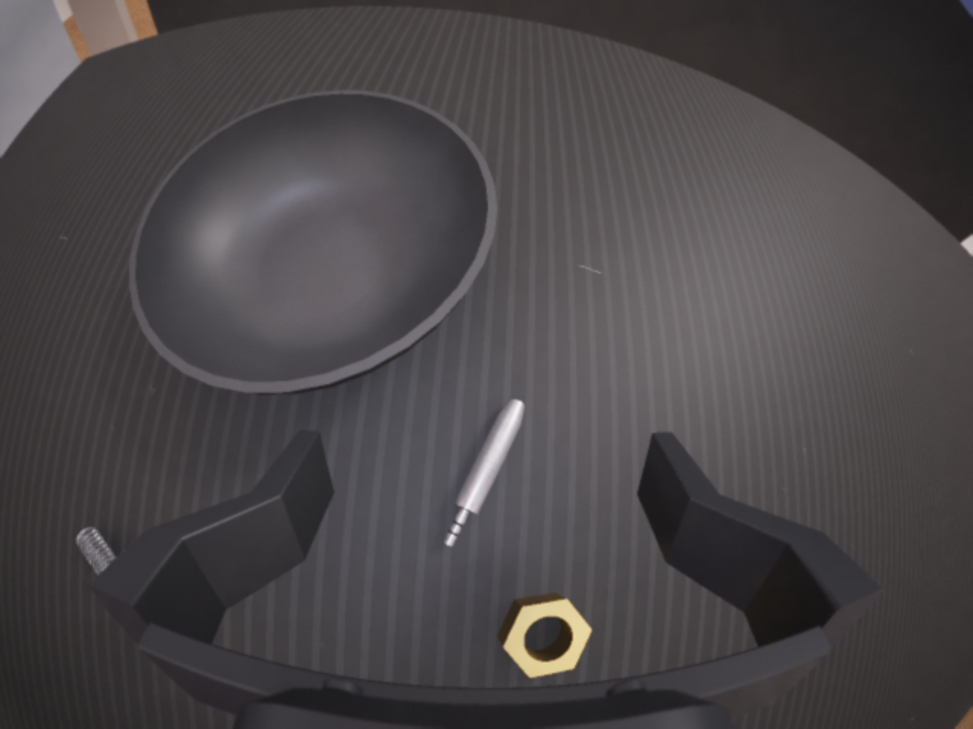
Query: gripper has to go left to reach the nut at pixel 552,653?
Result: no
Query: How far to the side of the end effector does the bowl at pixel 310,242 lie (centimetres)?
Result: 7.4 cm to the left, approximately.
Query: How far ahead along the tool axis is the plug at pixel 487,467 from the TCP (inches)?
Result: Around 0.9 in to go.
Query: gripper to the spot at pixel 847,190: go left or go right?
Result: Right for the spot at pixel 847,190.
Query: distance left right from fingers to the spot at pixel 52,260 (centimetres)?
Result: Roughly 25.1 cm to the left.
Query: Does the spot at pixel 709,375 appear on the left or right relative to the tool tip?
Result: It's right for the spot at pixel 709,375.
